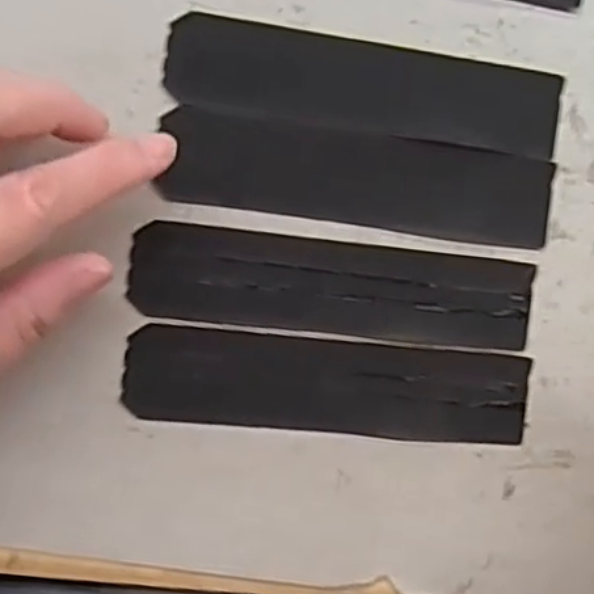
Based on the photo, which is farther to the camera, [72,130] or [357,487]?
[357,487]

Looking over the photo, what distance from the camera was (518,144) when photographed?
0.303m

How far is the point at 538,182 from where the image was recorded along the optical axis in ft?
0.998

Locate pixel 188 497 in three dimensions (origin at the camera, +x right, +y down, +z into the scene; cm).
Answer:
(-3.6, 6.7, 29.8)

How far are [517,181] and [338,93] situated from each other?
7.2cm

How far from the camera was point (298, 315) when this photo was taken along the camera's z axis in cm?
29.8

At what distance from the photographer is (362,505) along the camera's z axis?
303mm

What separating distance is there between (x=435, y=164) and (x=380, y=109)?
0.028 metres

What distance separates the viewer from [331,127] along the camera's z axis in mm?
295

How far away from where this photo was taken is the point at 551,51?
0.300 m

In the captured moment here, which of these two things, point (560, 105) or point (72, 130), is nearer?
point (72, 130)

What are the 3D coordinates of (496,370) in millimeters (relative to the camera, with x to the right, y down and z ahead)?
(72, 26, 307)

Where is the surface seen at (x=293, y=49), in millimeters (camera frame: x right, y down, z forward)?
(-1, -86, 292)

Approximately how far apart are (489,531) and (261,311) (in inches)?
4.44

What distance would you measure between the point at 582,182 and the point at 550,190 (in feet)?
0.042

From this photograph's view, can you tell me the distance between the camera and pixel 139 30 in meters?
0.285

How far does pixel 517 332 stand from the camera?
1.006 feet

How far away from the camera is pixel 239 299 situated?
0.296 meters

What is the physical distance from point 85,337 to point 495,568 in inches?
6.42

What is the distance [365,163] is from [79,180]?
0.328 feet
